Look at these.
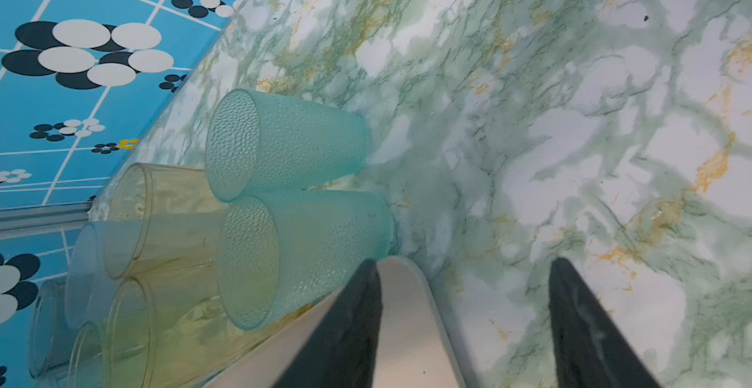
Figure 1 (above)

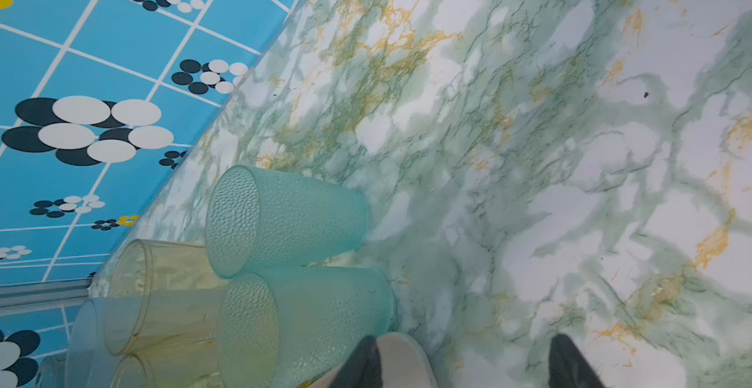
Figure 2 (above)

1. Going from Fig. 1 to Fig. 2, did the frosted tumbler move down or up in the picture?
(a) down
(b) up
a
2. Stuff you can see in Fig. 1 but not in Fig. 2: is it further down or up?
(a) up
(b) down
b
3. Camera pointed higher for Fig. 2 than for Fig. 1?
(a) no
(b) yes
b
